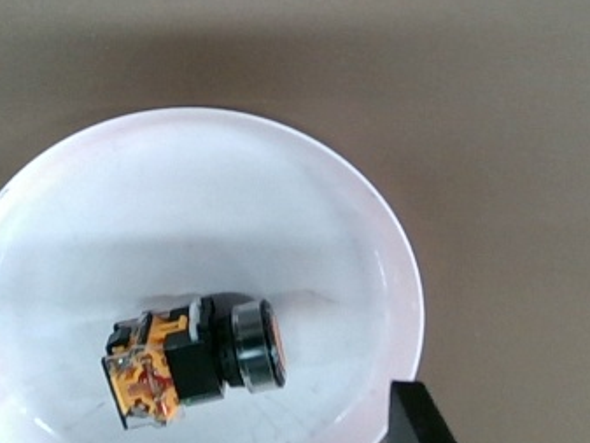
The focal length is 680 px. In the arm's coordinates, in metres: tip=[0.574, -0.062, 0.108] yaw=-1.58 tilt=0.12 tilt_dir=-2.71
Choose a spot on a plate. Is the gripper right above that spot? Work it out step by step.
Plate: pixel (156, 209)
Going straight down, the gripper lands at: (195, 236)
Offset right in the picture: about -0.015 m
Offset up in the picture: about 0.012 m
Picture right, in the arm's axes = (cos(yaw), sin(yaw)) = (cos(-1.58), sin(-1.58)) = (-0.009, -1.000)
Picture up, in the arm's axes = (-sin(yaw), cos(yaw)) = (1.000, -0.009)
Move = offset right * picture right + offset up * picture up = -0.015 * (-0.009, -1.000) + 0.012 * (1.000, -0.009) = (0.012, 0.015) m
New position = tip + move = (0.574, -0.062) + (0.012, 0.015) = (0.586, -0.047) m
Length of the move = sqrt(0.012^2 + 0.015^2) = 0.019 m
Lined up (within 0.02 m)? 0.019 < 0.02, so yes
